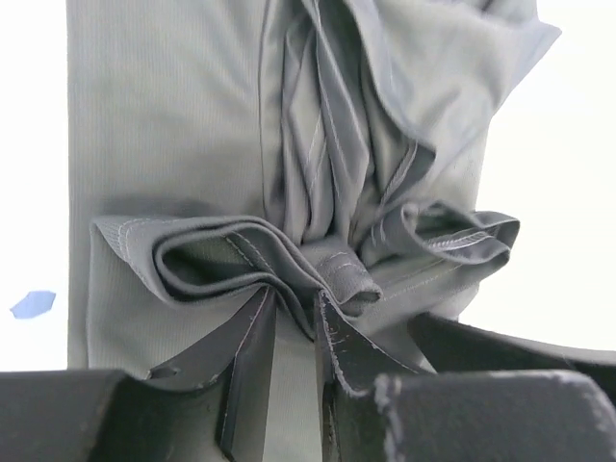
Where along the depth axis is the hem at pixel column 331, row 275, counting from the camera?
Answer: around 15.5 centimetres
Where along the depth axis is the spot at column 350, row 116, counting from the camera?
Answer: around 16.9 centimetres
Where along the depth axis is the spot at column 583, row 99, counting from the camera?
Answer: around 29.0 centimetres
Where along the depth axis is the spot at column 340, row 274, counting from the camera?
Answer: around 15.5 centimetres
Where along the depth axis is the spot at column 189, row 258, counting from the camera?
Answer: around 14.3 centimetres
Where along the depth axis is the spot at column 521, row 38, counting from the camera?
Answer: around 20.5 centimetres
